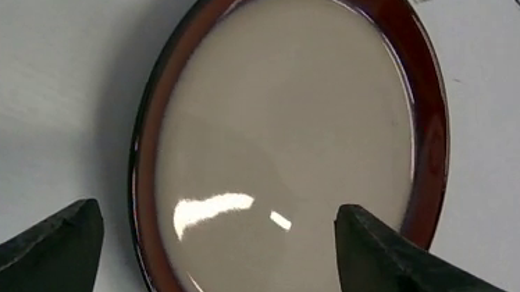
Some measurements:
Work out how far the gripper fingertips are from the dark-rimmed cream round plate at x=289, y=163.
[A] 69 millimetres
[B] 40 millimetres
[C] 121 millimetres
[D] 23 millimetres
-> [C] 121 millimetres
